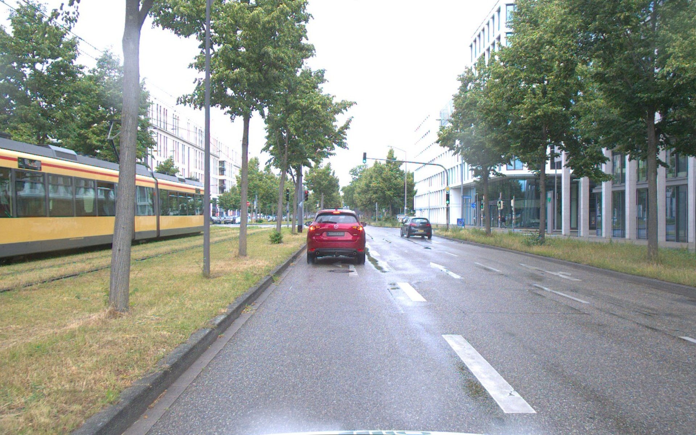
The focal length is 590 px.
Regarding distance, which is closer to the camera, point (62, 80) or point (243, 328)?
point (243, 328)

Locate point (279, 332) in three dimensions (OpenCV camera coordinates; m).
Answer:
(-0.98, 1.50, 7.72)

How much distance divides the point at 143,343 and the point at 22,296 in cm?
532

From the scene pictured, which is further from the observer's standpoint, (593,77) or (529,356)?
(593,77)

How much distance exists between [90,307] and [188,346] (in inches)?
128

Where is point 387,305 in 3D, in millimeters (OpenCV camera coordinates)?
(577, 1484, 9994)

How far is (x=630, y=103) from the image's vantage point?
17675 mm

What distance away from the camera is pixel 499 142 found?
30.0 meters

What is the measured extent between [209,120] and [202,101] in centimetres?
226

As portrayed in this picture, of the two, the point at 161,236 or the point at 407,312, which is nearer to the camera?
the point at 407,312

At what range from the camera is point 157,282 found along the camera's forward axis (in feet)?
38.9

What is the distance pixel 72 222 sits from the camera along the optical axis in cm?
1908

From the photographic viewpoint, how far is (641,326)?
26.8ft

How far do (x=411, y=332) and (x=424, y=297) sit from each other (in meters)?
3.37

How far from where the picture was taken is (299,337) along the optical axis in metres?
7.33

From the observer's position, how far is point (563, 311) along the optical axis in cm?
949

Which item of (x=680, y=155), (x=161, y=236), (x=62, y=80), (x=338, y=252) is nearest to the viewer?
(x=338, y=252)

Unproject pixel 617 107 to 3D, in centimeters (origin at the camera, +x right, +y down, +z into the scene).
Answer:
(858, -330, 1902)

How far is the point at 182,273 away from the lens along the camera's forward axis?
1336 cm

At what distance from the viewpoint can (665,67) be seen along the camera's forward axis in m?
14.7

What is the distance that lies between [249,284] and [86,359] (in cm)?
583

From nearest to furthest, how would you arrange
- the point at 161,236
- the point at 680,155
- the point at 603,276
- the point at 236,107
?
1. the point at 236,107
2. the point at 603,276
3. the point at 680,155
4. the point at 161,236

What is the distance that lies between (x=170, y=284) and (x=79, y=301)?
2207mm
